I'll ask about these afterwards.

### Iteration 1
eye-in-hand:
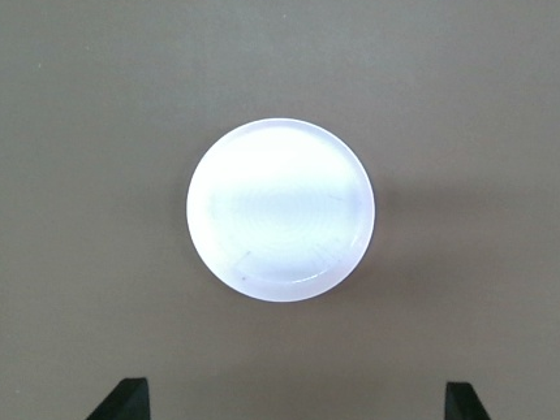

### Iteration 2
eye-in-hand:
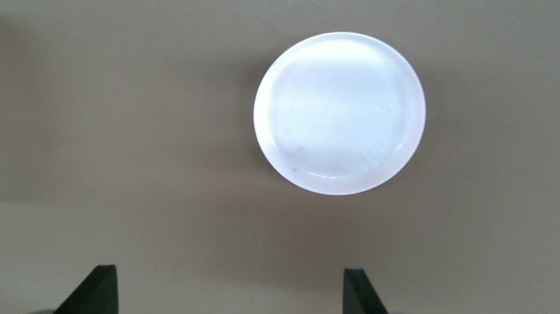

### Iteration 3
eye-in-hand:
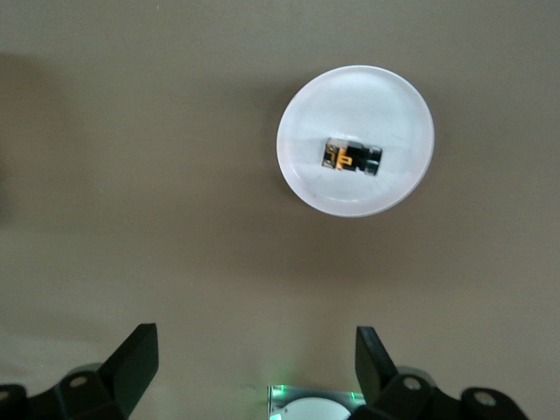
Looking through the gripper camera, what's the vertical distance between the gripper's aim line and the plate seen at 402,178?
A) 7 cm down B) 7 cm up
B)
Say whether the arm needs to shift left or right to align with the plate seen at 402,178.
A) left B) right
B)
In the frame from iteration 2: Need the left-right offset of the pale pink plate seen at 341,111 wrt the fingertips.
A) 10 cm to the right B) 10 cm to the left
A)
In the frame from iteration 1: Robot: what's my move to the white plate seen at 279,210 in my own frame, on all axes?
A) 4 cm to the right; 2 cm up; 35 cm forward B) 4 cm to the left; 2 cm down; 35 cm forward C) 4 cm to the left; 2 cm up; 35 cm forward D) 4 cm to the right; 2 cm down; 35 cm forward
C)
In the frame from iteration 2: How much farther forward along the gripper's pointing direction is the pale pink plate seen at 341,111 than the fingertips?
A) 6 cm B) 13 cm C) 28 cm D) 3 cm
C)
